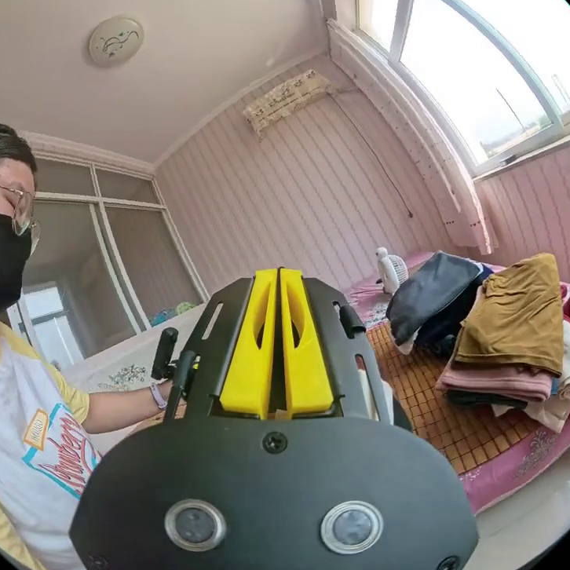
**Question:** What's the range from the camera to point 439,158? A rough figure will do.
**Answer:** 1.3 metres.

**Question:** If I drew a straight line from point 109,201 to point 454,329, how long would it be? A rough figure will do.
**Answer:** 2.7 metres.

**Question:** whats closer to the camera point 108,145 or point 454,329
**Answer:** Point 454,329.

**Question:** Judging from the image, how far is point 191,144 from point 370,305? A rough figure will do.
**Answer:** 2.6 metres.

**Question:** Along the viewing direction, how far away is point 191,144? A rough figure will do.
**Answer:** 2.2 metres.

